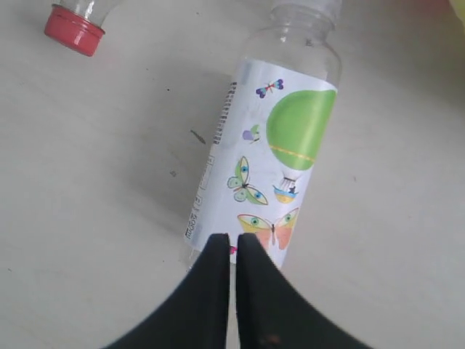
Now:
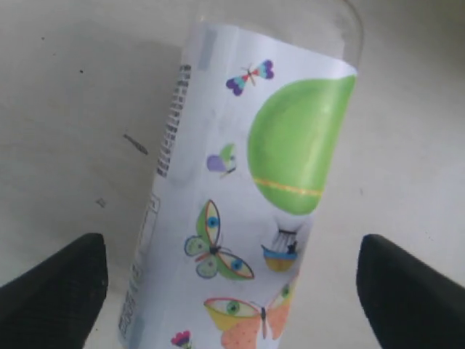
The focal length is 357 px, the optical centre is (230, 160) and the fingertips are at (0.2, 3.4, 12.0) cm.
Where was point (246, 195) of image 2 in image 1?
[264, 155]
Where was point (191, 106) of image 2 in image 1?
[235, 104]
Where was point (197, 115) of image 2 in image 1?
[238, 108]
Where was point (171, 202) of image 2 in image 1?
[221, 157]
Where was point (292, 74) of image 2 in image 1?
[294, 87]
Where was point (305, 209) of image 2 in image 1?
[301, 167]
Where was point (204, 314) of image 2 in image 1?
[237, 223]
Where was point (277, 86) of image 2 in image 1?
[285, 93]
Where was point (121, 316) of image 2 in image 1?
[187, 227]
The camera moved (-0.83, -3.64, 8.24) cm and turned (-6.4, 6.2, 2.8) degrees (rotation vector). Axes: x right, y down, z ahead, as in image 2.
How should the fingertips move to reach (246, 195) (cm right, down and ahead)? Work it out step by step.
Same point in image 1: (264, 155)
Lens distortion: small
Without the rotation = (264, 155) rotated by (6.4, -6.2, -2.8) degrees = (224, 114)
Disparity in y = 114 - 195 = -81 px
Pixels from centre = 114 - 160 = -46 px
Depth = (focal length * move down - pixels from centre * move ahead) / disparity = (357 * (-3.64) - (-46) * 8.24) / (-81) = (-1299.48 - (-379.04)) / (-81) = -920.44 / (-81) = 11.4 cm
Right of the camera = (x - centre x) * depth / focal length = (246 - 230) * 11.4 / 357 = 0.5 cm
Down from the camera = (y - centre y) * depth / focal length = (195 - 160) * 11.4 / 357 = 1.1 cm
From the fingertips = (right, down, depth) - fingertips = (0.5, 1.1, 11.4) - (0.2, 3.4, 12.0) = (0.3, -2.3, -0.6) cm
Between the fingers? no
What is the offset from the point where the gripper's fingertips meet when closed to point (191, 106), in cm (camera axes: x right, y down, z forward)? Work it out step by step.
Same point in image 1: (235, 104)
Lens distortion: small
Without the rotation = (235, 104) rotated by (6.4, -6.2, -2.8) degrees = (192, 63)
Disparity in y = 63 - 106 = -43 px
Pixels from centre = 63 - 160 = -97 px
Depth = (focal length * move down - pixels from centre * move ahead) / disparity = (357 * (-3.64) - (-97) * 8.24) / (-43) = (-1299.48 - (-799.28)) / (-43) = -500.2 / (-43) = 11.6 cm
Right of the camera = (x - centre x) * depth / focal length = (191 - 230) * 11.6 / 357 = -1.3 cm
Down from the camera = (y - centre y) * depth / focal length = (106 - 160) * 11.6 / 357 = -1.8 cm
From the fingertips = (right, down, depth) - fingertips = (-1.3, -1.8, 11.6) - (0.2, 3.4, 12.0) = (-1.5, -5.2, -0.4) cm
Between the fingers? no
